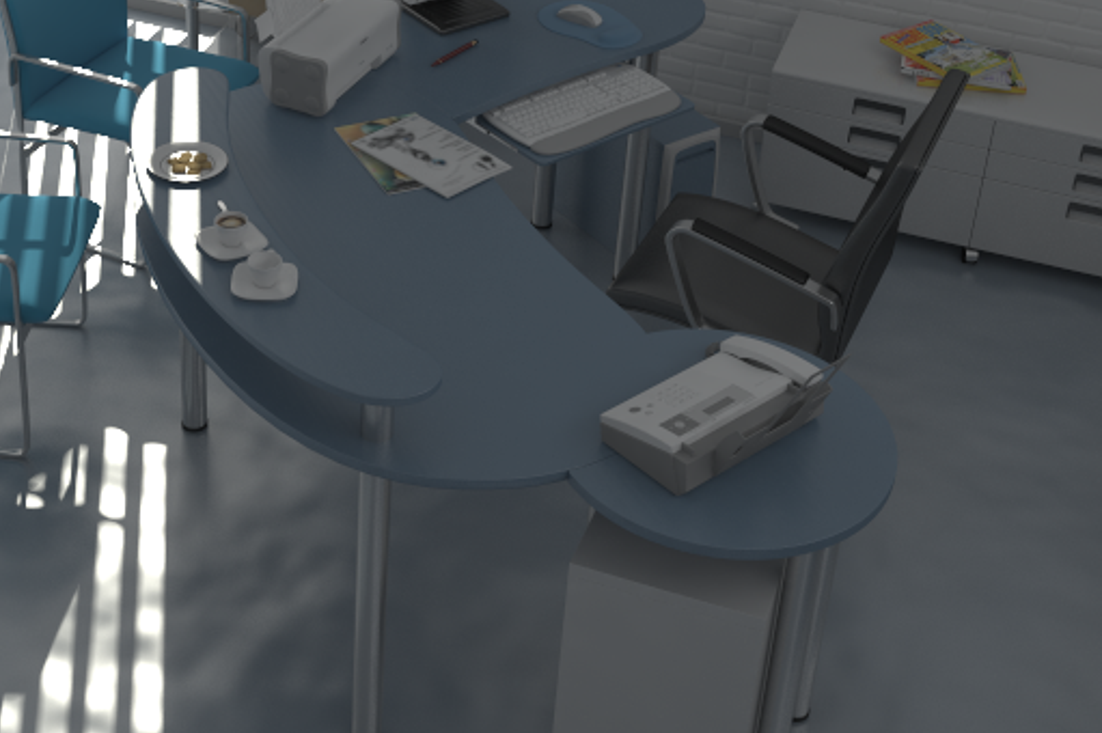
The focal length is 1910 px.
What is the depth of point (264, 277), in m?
3.461
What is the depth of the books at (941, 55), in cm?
533.2
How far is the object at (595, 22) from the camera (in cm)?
482.2
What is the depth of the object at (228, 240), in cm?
357.7
